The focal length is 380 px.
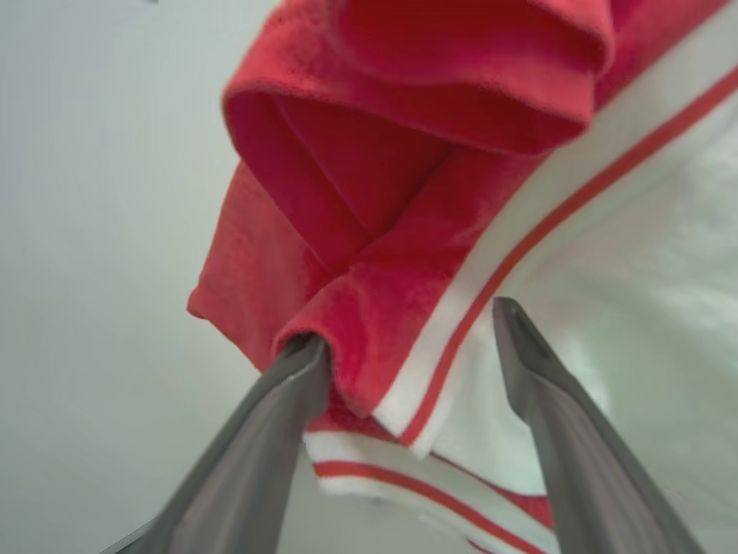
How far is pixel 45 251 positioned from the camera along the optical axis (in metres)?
0.367

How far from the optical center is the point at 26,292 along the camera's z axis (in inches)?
14.60

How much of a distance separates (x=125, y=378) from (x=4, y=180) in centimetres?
21.3

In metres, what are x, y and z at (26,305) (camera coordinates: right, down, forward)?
(-0.324, 0.027, 0.373)

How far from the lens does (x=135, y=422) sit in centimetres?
42.8

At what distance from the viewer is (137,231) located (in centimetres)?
38.0

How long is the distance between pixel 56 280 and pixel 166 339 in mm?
112

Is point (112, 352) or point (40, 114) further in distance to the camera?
point (112, 352)

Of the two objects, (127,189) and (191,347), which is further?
(191,347)

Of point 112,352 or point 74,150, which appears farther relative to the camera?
point 112,352

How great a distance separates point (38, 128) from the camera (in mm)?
344

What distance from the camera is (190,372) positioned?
0.419 metres

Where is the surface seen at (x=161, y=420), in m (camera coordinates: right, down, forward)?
(-0.228, 0.158, 0.430)

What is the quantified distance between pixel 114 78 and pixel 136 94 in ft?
0.069

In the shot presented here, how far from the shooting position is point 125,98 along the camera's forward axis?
0.351 meters

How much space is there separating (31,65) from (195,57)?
0.449ft

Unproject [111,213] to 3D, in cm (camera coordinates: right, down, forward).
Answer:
(-24.1, -6.0, 36.9)

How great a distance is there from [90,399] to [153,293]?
135mm

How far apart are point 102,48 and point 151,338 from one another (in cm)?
27.6

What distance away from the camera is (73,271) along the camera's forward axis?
1.229 feet

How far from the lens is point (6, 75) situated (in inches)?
13.14
